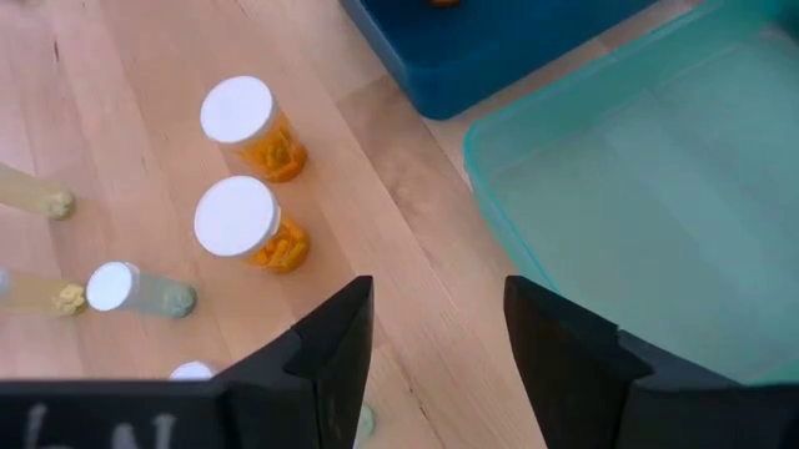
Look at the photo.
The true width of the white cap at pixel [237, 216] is 1.7 inches.
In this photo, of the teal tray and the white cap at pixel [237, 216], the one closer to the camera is the white cap.
